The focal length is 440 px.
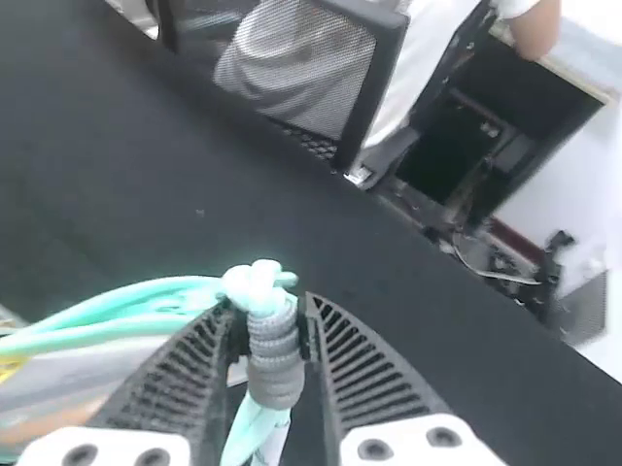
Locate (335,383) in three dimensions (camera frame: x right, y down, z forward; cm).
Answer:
(0.6, 3.3, 9.2)

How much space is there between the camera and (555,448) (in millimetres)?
396

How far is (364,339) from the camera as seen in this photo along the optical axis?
10.4 cm

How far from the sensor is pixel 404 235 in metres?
0.505

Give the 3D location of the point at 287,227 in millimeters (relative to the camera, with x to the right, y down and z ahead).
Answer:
(-19, 2, 457)

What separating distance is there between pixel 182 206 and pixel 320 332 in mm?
349

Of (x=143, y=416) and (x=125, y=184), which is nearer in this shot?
(x=143, y=416)

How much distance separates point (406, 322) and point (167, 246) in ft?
0.780

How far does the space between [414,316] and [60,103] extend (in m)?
0.427

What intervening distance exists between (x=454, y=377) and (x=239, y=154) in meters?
0.321

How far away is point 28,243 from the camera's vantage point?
0.358 metres

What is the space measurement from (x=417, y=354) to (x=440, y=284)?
0.309 feet

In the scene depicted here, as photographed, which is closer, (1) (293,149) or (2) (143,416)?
(2) (143,416)

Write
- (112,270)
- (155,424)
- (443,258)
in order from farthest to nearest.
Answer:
(443,258) → (112,270) → (155,424)

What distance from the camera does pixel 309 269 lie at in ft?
1.419

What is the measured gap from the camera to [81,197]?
402mm

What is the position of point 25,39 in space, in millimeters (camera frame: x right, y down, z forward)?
(-324, -217, 512)

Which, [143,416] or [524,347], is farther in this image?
[524,347]

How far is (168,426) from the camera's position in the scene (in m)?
0.080

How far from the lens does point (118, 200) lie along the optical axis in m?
0.412

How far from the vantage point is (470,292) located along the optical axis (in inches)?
18.98

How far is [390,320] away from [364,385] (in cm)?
34.6

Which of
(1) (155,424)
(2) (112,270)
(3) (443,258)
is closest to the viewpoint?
(1) (155,424)
